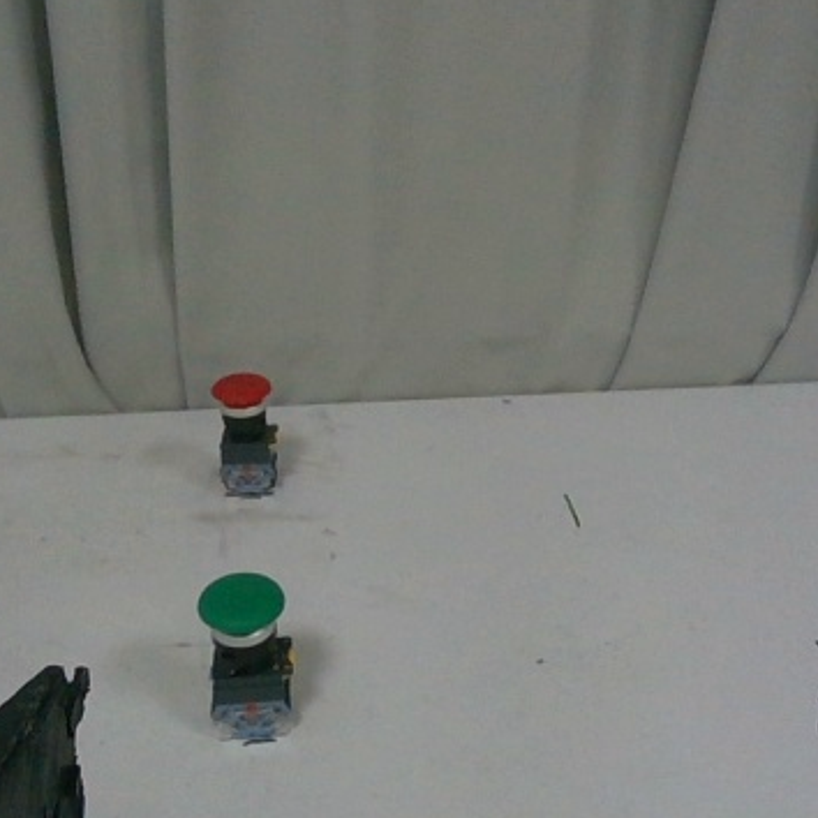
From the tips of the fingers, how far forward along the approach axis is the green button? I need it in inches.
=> 9.8 in
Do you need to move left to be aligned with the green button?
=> yes
